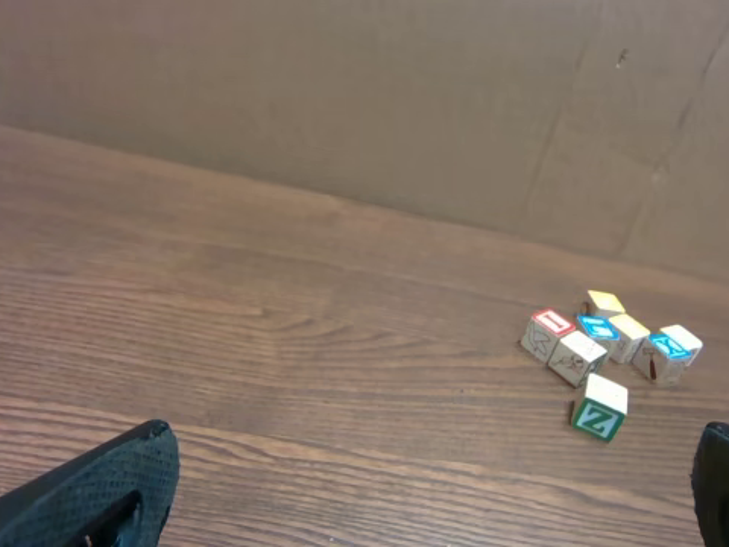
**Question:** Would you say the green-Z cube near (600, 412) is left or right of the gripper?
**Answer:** right

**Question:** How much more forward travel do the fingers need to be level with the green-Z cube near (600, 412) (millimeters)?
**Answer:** 197 mm

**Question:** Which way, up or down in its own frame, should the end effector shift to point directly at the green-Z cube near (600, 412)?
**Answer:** down

